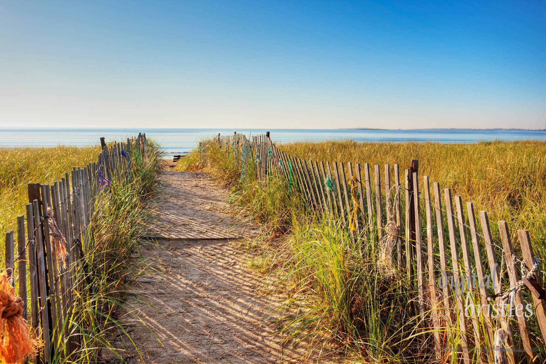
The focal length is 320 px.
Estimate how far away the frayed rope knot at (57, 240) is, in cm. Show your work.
Opposite edges: (48, 206), (65, 268)
Physical span ≈ 39.6 cm
Apparent span = sqrt((65 - 48)^2 + (268 - 206)^2) = 64 px
Depth = focal length * physical span / apparent span = 320 * 39.6 / 64 = 198.0 cm
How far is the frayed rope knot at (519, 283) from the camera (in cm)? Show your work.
Opposite edges: (493, 295), (545, 295)
Physical span ≈ 23.7 cm
Apparent span = 545 - 493 = 52 px
Depth = focal length * physical span / apparent span = 320 * 23.7 / 52 = 145.8 cm
